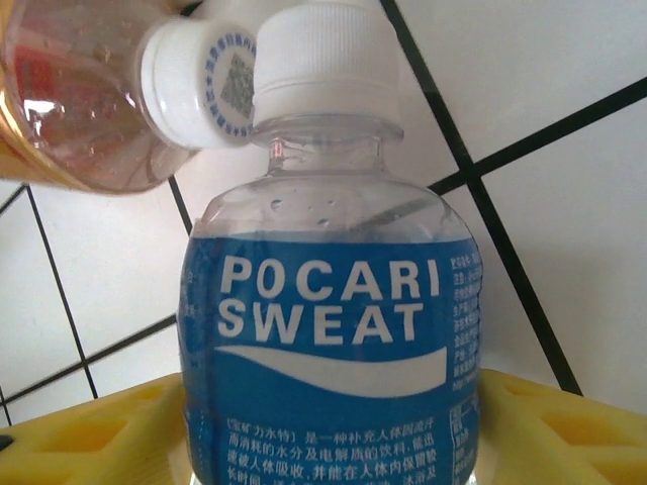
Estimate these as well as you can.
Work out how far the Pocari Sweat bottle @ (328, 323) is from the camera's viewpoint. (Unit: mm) 61 millimetres from the camera.
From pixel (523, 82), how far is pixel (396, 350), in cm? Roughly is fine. About 7 centimetres, straight-line.
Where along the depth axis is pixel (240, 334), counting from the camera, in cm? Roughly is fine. 6 centimetres from the camera.
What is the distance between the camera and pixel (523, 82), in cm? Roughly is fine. Somewhere near 10 centimetres.
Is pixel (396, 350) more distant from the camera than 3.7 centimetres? yes
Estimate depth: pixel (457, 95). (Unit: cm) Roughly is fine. About 10 centimetres from the camera.
